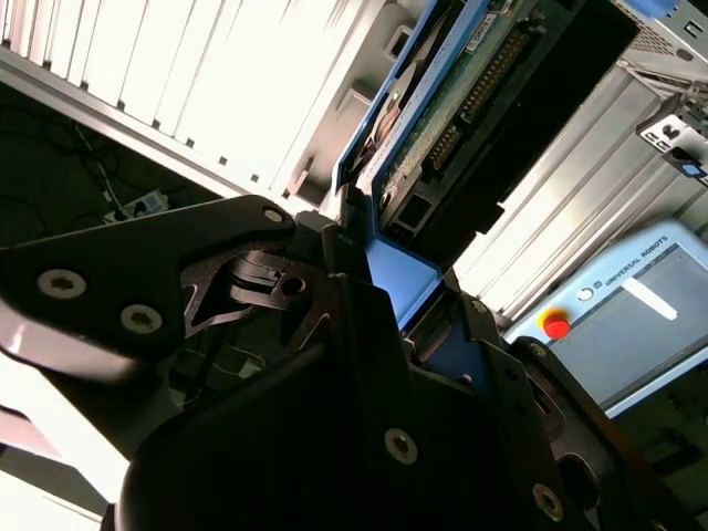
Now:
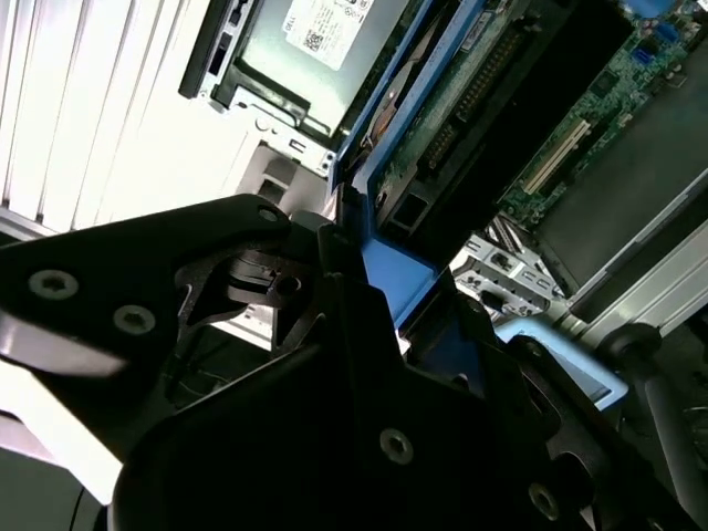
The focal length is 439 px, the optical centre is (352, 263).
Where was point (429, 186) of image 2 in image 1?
moved
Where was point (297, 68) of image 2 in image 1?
out of view
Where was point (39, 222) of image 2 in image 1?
[120, 109]
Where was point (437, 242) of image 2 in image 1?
moved
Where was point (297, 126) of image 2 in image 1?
out of view
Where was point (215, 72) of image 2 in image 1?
out of view
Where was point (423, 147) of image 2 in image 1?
moved
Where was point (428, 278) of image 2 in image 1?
moved
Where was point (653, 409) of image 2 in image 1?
out of view
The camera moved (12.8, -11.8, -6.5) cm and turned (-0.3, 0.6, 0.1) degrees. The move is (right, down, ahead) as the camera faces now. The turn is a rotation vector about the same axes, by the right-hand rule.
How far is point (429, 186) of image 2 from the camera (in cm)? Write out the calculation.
Same point in image 1: it moved, so can't triangulate
Estimated depth ≈ 12.7 cm
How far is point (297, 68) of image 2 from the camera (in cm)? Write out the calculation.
Same point in image 1: out of view, so can't triangulate
Estimated depth ≈ 28.2 cm
